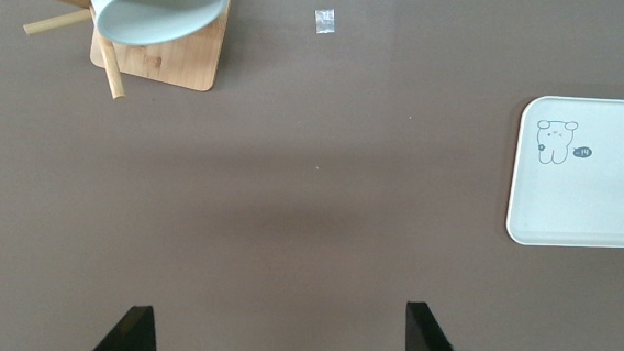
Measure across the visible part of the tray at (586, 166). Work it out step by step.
Real size ≈ 21.9 cm
Opposite edges: (581, 246), (586, 98)
Size in pixels = √((586 − 581)² + (246 − 98)²) = 148 px
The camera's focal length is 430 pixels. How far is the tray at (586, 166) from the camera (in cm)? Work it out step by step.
Distance = focal length × real size ÷ size in pixels = 430 × 21.9 ÷ 148 = 63.6 cm
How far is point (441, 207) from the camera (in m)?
0.614
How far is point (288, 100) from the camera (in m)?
0.575
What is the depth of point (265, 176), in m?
0.593
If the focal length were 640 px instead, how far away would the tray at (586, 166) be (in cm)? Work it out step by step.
Distance = focal length × real size ÷ size in pixels = 640 × 21.9 ÷ 148 = 94.7 cm
